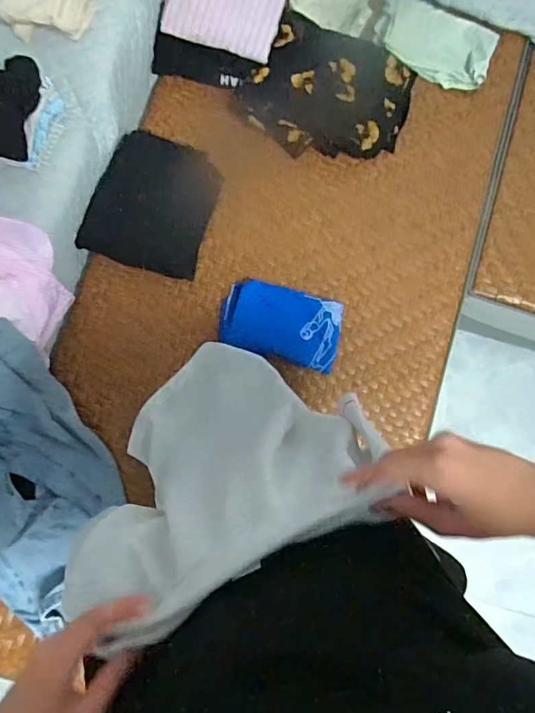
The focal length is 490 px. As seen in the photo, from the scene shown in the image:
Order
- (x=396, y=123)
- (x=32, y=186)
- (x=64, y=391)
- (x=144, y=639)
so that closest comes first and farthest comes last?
1. (x=144, y=639)
2. (x=32, y=186)
3. (x=64, y=391)
4. (x=396, y=123)

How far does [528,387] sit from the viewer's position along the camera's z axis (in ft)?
4.183

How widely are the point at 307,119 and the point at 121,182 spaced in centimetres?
36.4

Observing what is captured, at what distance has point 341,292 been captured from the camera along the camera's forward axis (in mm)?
912

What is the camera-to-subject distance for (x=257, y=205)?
910 mm

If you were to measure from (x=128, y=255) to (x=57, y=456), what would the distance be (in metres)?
0.368

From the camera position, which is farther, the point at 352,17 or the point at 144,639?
the point at 352,17

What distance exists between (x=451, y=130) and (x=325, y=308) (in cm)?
44.9

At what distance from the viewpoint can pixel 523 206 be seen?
36.90 inches

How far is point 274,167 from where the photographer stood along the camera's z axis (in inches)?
36.45

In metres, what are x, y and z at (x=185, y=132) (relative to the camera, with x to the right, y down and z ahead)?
(-0.157, -0.431, 0.945)

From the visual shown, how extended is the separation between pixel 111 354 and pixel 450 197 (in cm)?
70.3

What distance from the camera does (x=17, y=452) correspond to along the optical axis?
74.2 centimetres

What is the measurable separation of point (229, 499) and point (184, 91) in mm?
819

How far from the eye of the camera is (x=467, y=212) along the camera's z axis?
93.8 cm

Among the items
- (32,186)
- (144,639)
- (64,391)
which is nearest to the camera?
(144,639)

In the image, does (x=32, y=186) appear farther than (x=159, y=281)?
No

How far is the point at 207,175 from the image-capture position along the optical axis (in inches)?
34.81

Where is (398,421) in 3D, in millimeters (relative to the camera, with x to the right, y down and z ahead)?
(238, 118, 884)

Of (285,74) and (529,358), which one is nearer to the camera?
(285,74)

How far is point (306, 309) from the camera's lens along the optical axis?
865 millimetres

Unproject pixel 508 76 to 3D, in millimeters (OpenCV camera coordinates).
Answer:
(476, -554, 968)

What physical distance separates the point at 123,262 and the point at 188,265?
0.115 m
